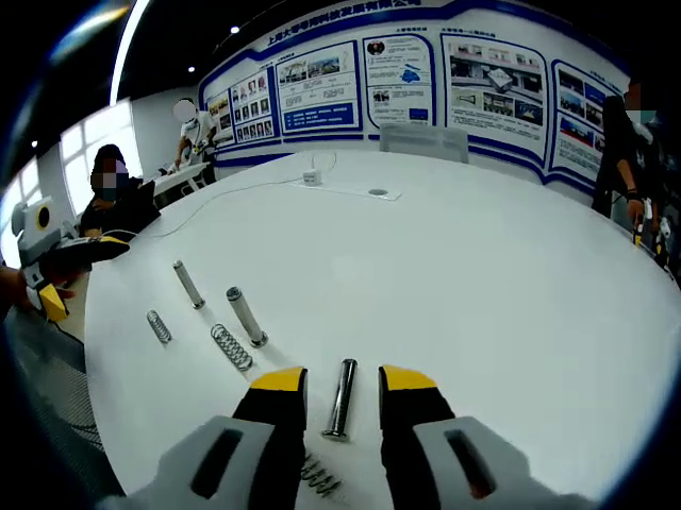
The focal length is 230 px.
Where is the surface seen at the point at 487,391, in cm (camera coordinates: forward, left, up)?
(11.9, -10.5, -9.4)

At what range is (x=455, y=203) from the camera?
1.305 ft

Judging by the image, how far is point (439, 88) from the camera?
53.87 inches

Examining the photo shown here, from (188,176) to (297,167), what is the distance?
1673 mm

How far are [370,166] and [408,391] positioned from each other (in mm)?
713

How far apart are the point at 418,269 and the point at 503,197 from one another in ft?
1.377

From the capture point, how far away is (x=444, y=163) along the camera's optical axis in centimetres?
75.8

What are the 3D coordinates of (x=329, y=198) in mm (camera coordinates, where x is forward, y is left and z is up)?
(442, 31, 132)

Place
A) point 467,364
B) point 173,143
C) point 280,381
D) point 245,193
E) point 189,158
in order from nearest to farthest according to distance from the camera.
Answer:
point 280,381 < point 467,364 < point 245,193 < point 189,158 < point 173,143

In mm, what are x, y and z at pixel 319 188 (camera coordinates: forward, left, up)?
(498, 57, 173)

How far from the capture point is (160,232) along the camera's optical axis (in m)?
0.410

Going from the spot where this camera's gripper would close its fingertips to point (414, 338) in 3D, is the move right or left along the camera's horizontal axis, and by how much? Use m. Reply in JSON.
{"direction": "right", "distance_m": 0.053}

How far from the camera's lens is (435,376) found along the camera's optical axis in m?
0.138

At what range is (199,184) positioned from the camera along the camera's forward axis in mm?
1945

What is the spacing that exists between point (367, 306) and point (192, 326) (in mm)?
180

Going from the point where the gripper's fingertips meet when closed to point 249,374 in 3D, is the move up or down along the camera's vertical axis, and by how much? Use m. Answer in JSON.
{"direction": "down", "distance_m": 0.025}

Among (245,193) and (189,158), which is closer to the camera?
(245,193)

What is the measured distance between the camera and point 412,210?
0.369 meters

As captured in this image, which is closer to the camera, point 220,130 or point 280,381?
point 280,381

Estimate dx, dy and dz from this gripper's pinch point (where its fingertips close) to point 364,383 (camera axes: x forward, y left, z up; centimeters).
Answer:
(1.6, -1.0, -2.3)

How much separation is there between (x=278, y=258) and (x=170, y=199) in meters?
2.356

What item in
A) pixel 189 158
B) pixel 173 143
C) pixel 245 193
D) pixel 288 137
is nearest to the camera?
pixel 245 193

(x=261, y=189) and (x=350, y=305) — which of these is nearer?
(x=350, y=305)

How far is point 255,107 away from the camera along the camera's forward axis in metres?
2.472

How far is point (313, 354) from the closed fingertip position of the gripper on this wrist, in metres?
0.048

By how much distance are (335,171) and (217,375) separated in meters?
0.625

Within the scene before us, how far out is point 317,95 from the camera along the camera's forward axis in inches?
77.95
